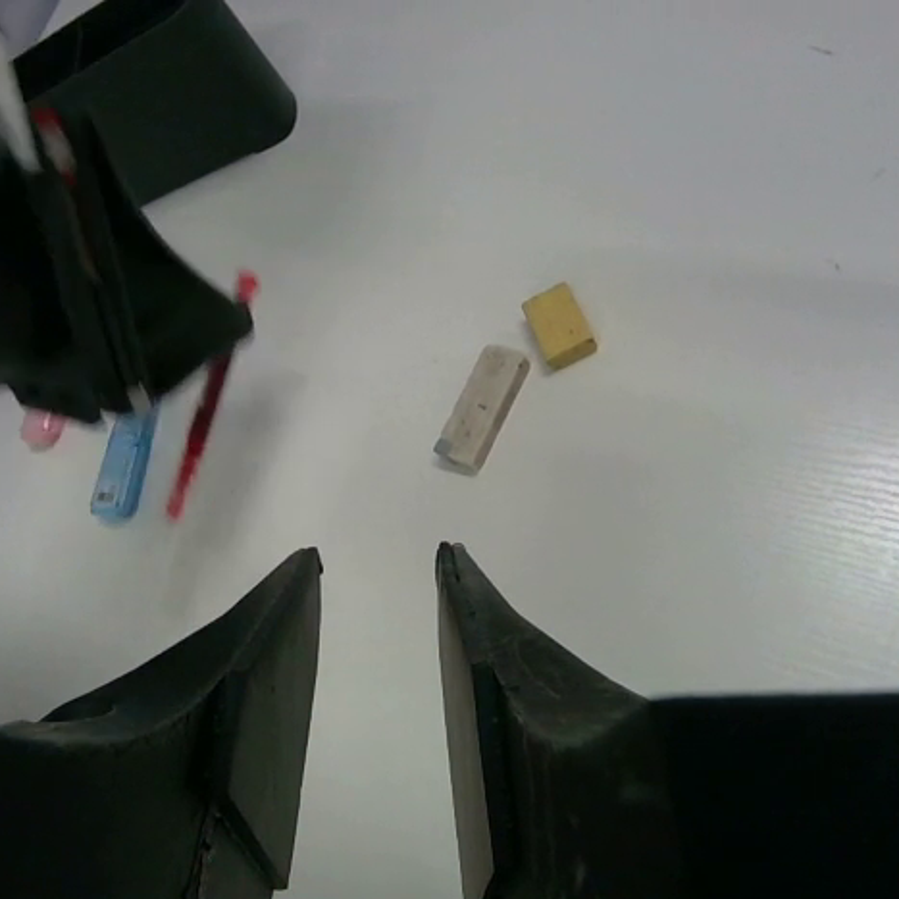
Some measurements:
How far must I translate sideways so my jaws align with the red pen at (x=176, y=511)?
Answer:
Something like 11.3 cm left.
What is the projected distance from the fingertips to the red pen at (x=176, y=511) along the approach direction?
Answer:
Around 15.8 cm to go.
